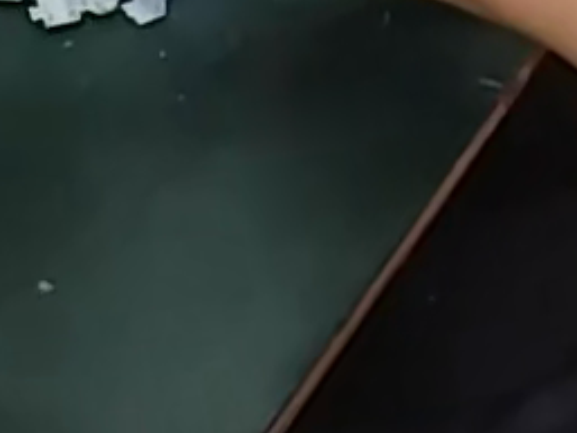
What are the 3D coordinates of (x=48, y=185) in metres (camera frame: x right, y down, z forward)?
(-0.114, -0.015, 0.591)

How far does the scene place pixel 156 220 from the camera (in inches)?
22.69

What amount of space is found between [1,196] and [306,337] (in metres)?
0.17

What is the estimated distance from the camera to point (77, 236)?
1.860 feet

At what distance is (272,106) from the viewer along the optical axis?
647 millimetres

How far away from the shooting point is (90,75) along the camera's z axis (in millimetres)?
648

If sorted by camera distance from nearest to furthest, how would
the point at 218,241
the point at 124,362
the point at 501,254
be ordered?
the point at 124,362, the point at 218,241, the point at 501,254

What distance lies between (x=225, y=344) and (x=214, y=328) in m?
0.01

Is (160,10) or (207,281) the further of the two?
(160,10)

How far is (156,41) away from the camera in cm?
67.0

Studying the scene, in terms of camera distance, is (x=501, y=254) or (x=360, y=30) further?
(x=501, y=254)

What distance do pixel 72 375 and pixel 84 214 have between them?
0.317 ft

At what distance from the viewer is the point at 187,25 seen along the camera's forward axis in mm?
684

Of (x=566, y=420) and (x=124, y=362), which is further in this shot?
(x=566, y=420)

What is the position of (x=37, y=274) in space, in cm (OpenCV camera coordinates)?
(-11.1, 2.6, 54.7)

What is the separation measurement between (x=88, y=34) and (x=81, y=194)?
4.77 inches

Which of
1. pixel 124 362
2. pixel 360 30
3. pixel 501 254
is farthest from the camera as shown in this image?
pixel 501 254

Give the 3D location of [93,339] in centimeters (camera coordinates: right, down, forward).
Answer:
(-8.3, 5.2, 52.4)

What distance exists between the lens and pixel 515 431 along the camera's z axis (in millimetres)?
721

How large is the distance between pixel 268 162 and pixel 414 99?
9.3cm

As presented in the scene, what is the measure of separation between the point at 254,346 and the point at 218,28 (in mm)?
230

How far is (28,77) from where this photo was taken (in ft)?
2.11

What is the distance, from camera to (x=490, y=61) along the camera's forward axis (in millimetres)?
676
